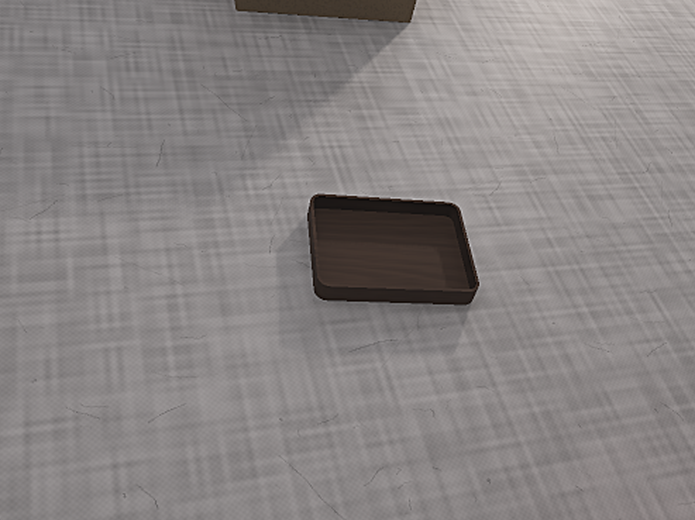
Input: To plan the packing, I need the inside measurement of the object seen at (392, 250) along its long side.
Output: Around 80 mm
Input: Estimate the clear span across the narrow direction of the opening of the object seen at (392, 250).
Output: Around 60 mm
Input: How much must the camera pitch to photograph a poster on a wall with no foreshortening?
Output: Around 48°
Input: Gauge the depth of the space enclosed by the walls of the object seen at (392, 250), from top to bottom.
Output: Around 9 mm
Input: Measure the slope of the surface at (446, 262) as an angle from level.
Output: Around 0°
